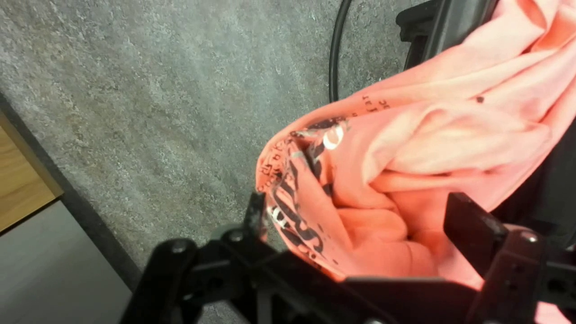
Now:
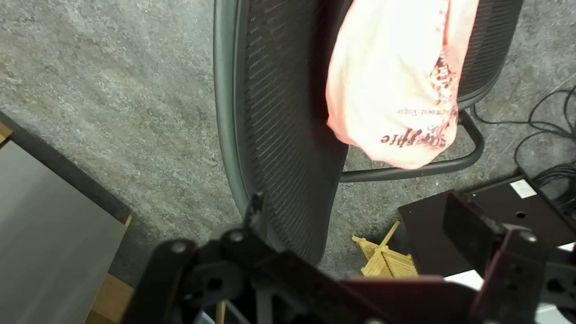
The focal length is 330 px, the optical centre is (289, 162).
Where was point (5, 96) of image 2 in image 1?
[68, 156]
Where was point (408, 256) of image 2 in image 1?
out of view
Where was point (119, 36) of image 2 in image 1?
[191, 110]
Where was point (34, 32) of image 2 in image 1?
[114, 99]
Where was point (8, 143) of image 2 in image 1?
[56, 203]
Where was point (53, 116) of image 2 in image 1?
[107, 181]
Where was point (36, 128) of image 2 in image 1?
[87, 191]
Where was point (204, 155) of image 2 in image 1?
hidden
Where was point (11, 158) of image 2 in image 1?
[55, 219]
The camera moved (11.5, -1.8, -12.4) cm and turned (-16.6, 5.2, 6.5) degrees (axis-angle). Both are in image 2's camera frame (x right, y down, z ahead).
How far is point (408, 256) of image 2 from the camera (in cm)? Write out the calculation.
In image 1: out of view, so can't triangulate
Estimated depth ≈ 186.5 cm
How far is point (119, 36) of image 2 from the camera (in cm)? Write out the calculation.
In image 1: (191, 110)
Lens distortion: small
Without the rotation = (191, 110) rotated by (16.6, -5.2, -6.5) degrees = (135, 16)
Shift in y = 16 - 36 = -20 px
Pixels from centre = 16 - 162 = -146 px
Depth = (focal length × move down - pixels from centre × move ahead) / shift = (330 × (-1.8) - (-146) × (-12.4)) / (-20) = (-594 - 1810.4) / (-20) = -2404.4 / (-20) = 120.2 cm
